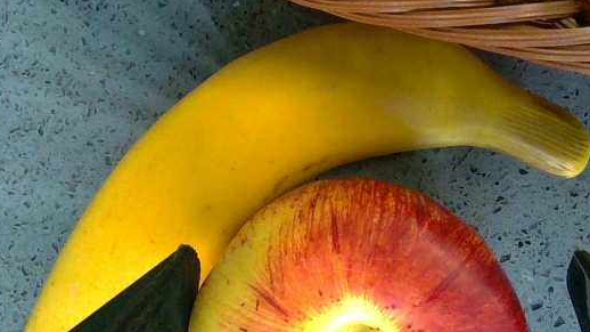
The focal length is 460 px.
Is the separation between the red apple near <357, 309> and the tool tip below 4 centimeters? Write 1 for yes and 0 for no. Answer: 1
